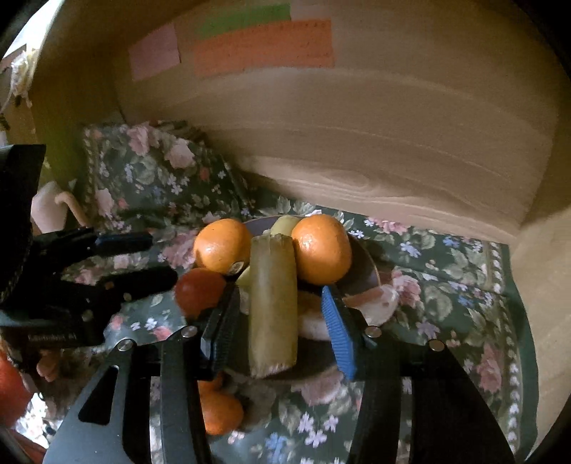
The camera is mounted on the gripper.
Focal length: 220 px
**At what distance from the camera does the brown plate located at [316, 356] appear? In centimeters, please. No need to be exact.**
The brown plate located at [316, 356] sits 16 centimeters from the camera.

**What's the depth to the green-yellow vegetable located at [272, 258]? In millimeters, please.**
Relative to the camera, the green-yellow vegetable located at [272, 258] sits at a depth of 166 millimeters.

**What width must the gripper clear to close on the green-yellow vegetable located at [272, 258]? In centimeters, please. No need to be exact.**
The width across the green-yellow vegetable located at [272, 258] works out to 3 centimeters.

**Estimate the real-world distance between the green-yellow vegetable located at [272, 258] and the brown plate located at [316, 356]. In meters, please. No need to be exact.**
Straight-line distance, the green-yellow vegetable located at [272, 258] to the brown plate located at [316, 356]: 0.09 meters.

